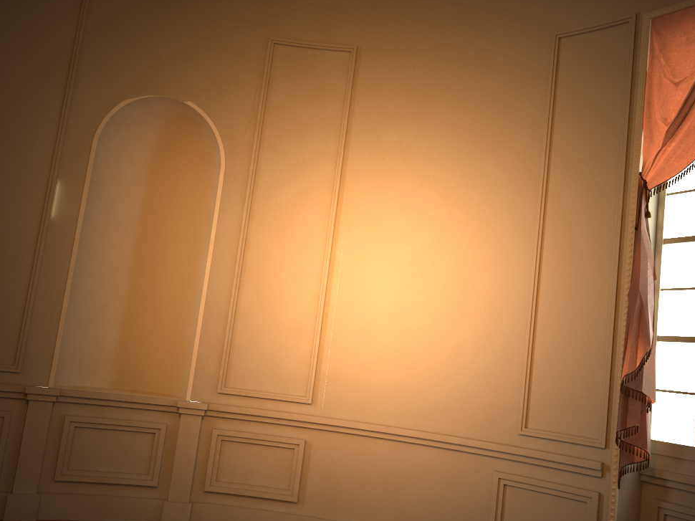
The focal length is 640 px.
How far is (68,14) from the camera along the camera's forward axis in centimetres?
478

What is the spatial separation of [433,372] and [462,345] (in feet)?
0.93

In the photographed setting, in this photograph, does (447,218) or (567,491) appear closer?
(567,491)

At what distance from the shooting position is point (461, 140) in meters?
4.74

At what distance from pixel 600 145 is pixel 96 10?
3.76 metres

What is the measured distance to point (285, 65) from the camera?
5.15m

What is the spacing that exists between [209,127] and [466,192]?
207 centimetres

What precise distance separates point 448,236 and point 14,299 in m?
3.06

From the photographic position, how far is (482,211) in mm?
4560

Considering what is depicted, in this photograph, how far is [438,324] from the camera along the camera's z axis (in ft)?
14.9

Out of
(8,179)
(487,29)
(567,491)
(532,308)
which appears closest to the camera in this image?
(567,491)

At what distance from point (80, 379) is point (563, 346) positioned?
353cm

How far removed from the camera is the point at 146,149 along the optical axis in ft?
17.3

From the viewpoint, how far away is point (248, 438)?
466cm

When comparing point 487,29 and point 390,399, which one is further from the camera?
point 487,29

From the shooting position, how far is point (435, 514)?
426 centimetres

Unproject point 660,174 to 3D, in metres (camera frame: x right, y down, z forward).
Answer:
(1.92, -0.53, 3.86)

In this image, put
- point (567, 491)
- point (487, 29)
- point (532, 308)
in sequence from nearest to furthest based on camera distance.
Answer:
point (567, 491) → point (532, 308) → point (487, 29)

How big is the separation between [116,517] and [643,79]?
15.2 feet

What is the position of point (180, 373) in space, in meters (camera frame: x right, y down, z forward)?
(-1.29, 0.88, 4.95)

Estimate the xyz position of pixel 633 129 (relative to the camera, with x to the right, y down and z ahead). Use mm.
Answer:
(1828, -839, 4043)

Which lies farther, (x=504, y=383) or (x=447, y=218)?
(x=447, y=218)

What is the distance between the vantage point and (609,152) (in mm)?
4124
